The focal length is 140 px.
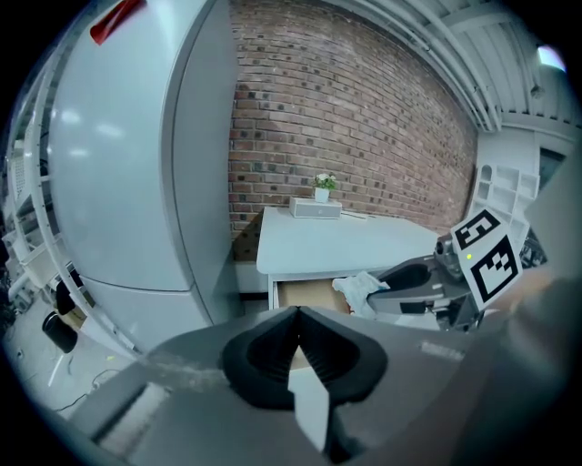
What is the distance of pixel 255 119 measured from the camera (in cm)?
57.7

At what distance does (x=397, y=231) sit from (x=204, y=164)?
91.0 cm

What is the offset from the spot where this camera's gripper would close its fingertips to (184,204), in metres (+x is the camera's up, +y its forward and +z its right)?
(0.122, 0.127, -0.240)

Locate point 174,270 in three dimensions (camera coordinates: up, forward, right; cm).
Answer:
(-6.6, 21.4, -23.7)

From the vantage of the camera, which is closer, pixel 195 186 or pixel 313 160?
pixel 195 186

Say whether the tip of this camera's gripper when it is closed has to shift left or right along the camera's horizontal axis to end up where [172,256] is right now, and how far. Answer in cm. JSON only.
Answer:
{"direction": "left", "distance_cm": 23.5}

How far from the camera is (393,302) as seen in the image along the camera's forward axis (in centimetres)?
13.8

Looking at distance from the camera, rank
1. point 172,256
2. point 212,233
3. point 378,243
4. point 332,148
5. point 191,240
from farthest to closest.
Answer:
point 332,148 > point 378,243 > point 212,233 > point 191,240 > point 172,256

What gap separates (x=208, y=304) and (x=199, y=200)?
30.9 cm

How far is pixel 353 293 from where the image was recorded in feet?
0.563

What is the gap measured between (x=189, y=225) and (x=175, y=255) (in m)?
0.091

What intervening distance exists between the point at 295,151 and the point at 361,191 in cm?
52.2

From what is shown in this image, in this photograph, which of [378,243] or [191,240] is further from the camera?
[378,243]

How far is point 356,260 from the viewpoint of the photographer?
0.351 m

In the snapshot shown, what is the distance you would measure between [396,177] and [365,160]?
1.116 feet

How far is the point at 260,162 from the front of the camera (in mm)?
681

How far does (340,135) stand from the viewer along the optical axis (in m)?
0.689

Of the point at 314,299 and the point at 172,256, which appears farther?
the point at 314,299

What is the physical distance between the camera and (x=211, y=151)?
1.165ft

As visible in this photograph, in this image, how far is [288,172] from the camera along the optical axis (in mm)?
734

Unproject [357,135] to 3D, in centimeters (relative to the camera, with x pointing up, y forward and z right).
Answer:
(64.6, 70.3, 39.7)

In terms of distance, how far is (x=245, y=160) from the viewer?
25.98 inches

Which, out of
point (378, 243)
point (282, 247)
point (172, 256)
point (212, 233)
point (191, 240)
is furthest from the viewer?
point (378, 243)

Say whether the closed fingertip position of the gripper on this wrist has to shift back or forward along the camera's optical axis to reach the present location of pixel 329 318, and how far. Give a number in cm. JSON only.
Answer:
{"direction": "back", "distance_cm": 2.7}

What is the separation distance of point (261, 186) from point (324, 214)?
386mm

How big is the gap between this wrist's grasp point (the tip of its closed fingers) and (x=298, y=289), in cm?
42.1

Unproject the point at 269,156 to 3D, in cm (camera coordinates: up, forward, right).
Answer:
(44.3, 67.7, -13.8)
